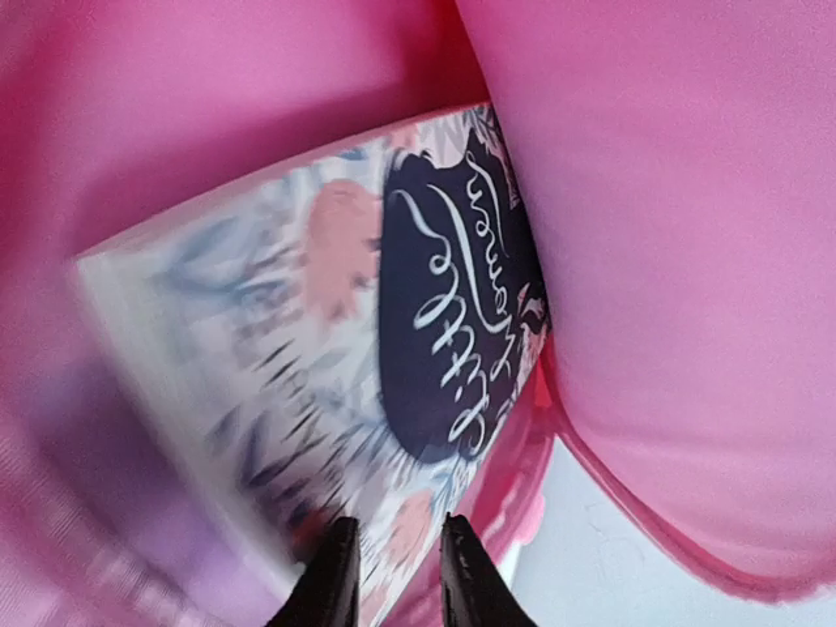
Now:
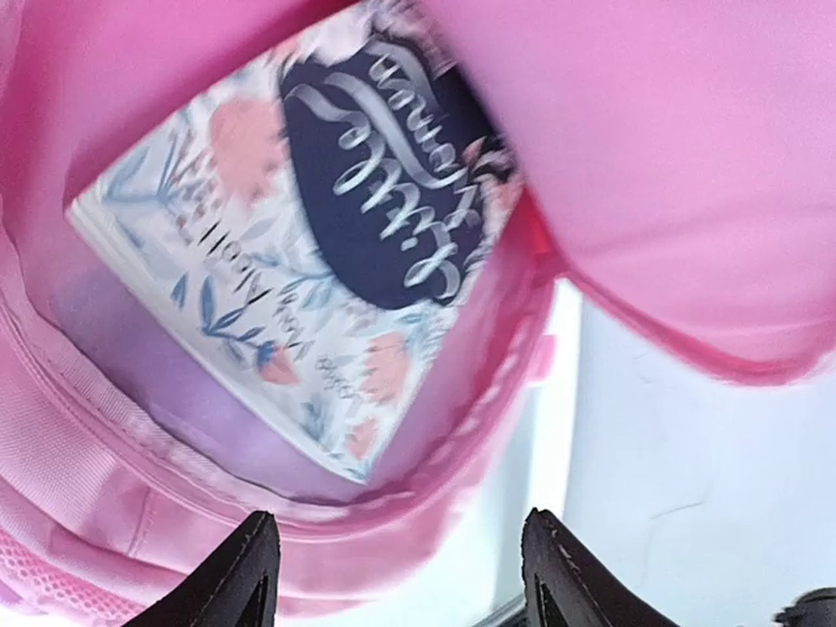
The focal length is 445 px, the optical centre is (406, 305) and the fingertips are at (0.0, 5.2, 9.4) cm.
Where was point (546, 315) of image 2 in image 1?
[541, 477]
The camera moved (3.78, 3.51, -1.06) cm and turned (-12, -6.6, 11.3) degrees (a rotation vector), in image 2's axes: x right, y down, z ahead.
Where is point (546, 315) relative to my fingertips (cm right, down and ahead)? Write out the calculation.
Match in image 1: (541, 477)
Lens distortion: too large to triangulate
Depth ~ 25.0 cm
Right of the camera ~ 8.1 cm
Down from the camera ~ 0.6 cm
From the fingertips = (right, down, depth) - fingertips = (8.1, 0.6, 25.0) - (0.0, 5.2, 9.4) = (8.1, -4.6, 15.6) cm
Between the fingers? no
